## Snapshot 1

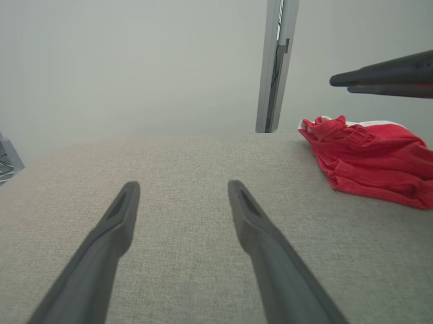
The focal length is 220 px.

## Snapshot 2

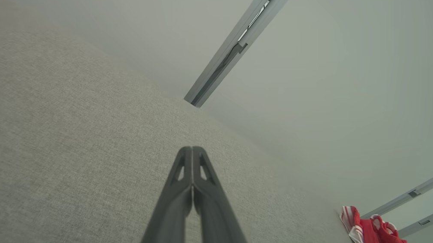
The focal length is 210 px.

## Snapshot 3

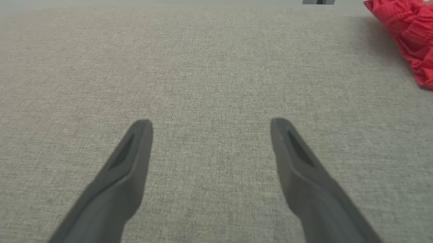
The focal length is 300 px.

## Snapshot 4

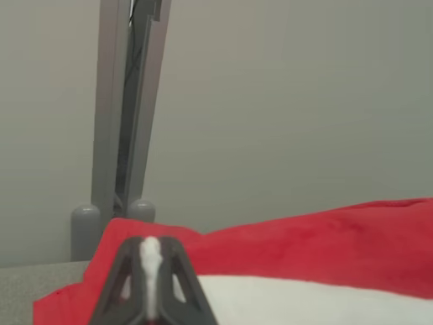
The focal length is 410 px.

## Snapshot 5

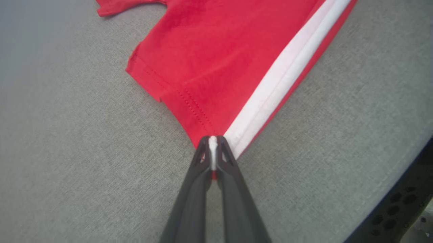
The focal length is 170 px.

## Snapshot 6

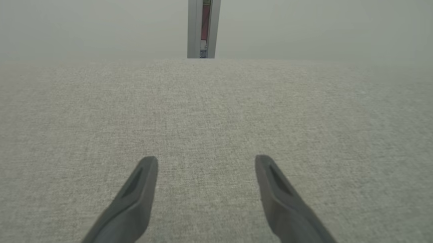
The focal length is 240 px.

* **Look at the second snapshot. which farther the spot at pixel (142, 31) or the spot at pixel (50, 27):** the spot at pixel (142, 31)
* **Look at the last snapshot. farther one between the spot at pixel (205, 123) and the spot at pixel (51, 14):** the spot at pixel (51, 14)
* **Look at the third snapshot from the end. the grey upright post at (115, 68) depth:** 17.4 in
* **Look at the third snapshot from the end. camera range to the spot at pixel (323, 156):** 24.6 in
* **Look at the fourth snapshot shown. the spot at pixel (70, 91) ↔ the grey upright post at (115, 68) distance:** 2.2 in
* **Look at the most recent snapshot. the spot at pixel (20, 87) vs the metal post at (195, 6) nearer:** the spot at pixel (20, 87)
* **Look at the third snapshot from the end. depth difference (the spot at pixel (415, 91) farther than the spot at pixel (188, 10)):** 6.7 in
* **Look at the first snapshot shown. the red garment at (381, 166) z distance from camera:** 10.6 in
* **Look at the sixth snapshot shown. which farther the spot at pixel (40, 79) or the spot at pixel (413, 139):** the spot at pixel (40, 79)
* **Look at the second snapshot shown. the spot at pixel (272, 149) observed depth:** 33.2 in
